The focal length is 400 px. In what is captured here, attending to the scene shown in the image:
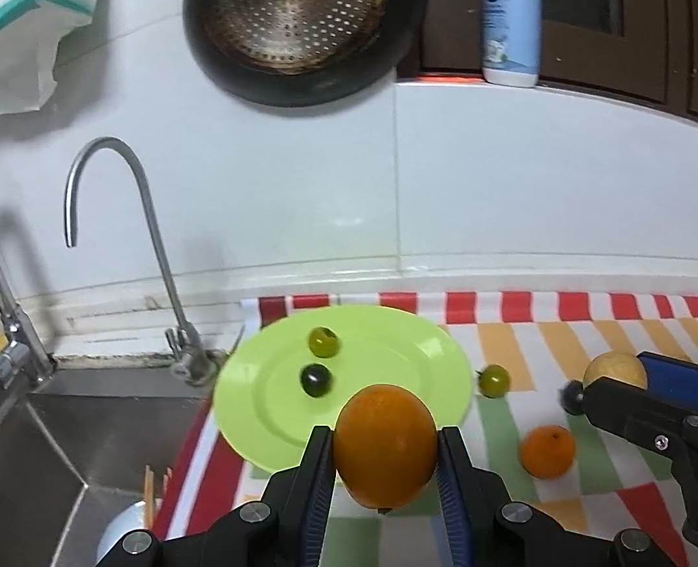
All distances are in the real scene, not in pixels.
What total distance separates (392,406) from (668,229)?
500 mm

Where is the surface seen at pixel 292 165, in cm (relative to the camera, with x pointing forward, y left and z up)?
(39.8, 5.9, 12.2)

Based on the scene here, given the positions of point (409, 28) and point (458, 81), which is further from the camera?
point (458, 81)

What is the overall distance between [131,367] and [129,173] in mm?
229

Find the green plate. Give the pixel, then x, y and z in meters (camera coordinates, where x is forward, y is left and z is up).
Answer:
(422, 357), at (0.357, -0.067, -0.067)

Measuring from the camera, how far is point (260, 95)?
1.139 feet

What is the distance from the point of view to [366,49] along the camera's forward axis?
30.6 cm

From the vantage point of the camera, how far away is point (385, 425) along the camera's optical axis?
0.342 ft

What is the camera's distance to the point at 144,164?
1.301 ft

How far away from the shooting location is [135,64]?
341mm

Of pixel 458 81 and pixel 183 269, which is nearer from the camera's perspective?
pixel 458 81

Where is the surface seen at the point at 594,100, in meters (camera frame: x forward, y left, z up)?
(0.338, -0.252, 0.206)

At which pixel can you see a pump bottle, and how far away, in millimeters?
(512, 18), 313 millimeters

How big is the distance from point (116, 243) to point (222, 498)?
34.7 centimetres

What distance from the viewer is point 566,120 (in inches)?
13.84

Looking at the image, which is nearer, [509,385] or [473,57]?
[509,385]

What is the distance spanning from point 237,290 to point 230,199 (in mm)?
104

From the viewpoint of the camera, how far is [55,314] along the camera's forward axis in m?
0.482

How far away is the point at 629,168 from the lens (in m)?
0.366
